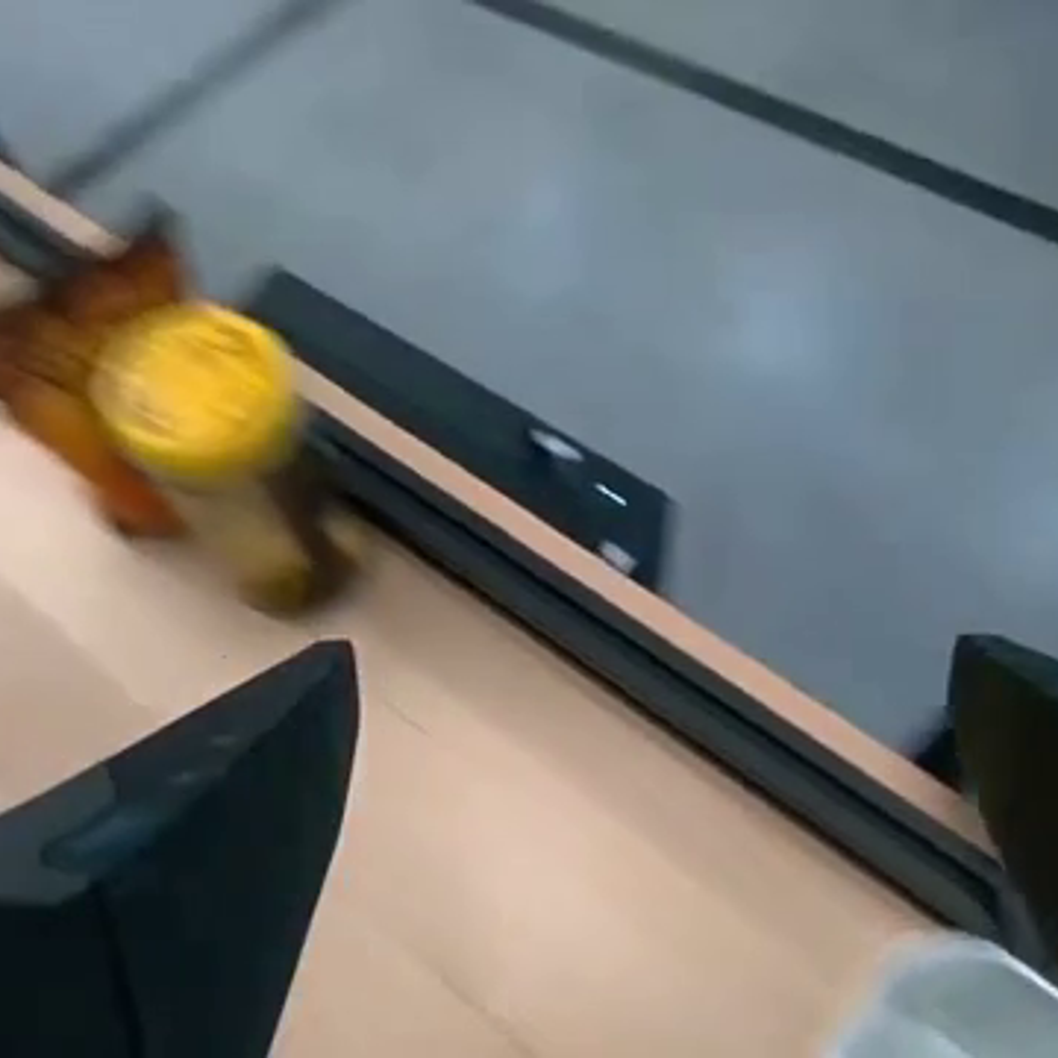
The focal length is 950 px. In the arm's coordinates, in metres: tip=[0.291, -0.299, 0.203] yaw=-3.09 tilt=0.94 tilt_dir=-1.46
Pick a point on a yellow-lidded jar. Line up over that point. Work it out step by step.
Yellow-lidded jar: at (192, 395)
Going straight down, the gripper lands at: (641, 962)
Error right in the picture ≈ -0.112 m
Error up in the picture ≈ 0.120 m
Picture right, in the arm's axes = (cos(yaw), sin(yaw)) = (cos(-3.09), sin(-3.09)) = (-0.999, -0.052)
Picture up, in the arm's axes = (-sin(yaw), cos(yaw)) = (0.052, -0.999)
Move = error right × picture right + error up × picture up = -0.112 × (-0.999, -0.052) + 0.120 × (0.052, -0.999) = (0.118, -0.114) m
Goal = tip + move = (0.291, -0.299) + (0.118, -0.114) = (0.409, -0.413) m
Distance to move = √(0.118² + (-0.114)²) = 0.164 m
Lined up before moving (within 0.02 m)? 0.164 ≥ 0.02, so no
